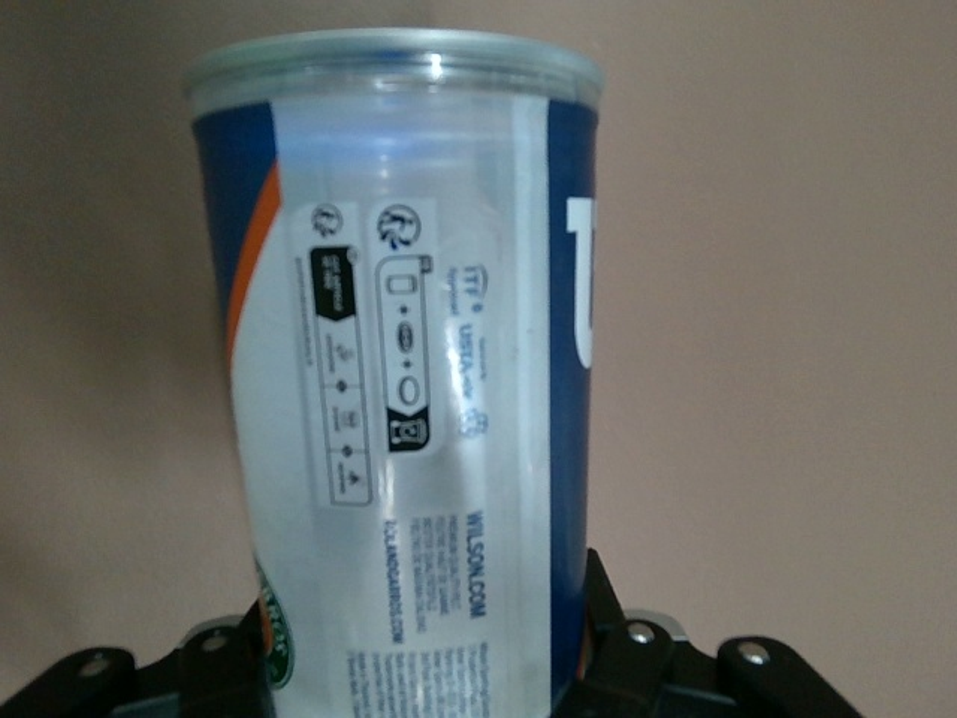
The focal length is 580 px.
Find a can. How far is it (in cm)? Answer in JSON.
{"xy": [399, 175], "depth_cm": 8.4}
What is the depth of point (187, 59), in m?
0.168
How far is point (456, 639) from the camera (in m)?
0.100
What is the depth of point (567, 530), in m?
0.109
